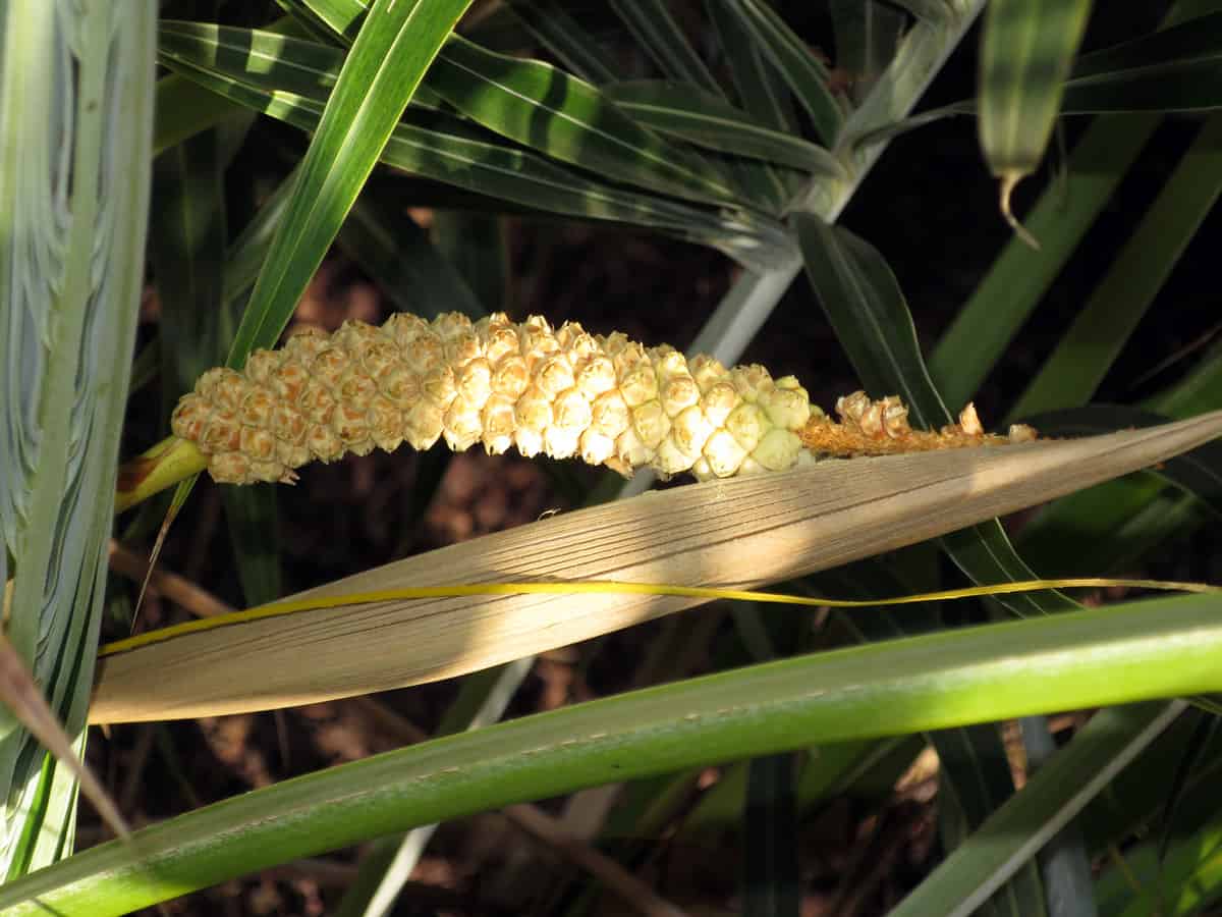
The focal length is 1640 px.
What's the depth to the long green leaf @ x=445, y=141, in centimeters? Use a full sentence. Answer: Along the camera's viewing axis, the long green leaf @ x=445, y=141 is 45.5 centimeters out.
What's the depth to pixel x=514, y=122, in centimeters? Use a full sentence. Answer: Along the camera's viewing axis, pixel x=514, y=122 is 42.9 centimeters out.
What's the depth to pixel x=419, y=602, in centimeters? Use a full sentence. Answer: Along the camera's viewing axis, pixel x=419, y=602 is 35.1 centimeters out.
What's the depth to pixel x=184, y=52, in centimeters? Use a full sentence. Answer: Along the camera's viewing axis, pixel x=184, y=52 is 41.6 centimeters out.
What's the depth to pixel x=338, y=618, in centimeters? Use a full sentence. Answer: Along the camera's viewing axis, pixel x=338, y=618 is 35.4 centimeters out.
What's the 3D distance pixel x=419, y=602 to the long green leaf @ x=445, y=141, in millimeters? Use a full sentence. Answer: From pixel x=419, y=602 to the long green leaf @ x=445, y=141 it is 158 millimeters.
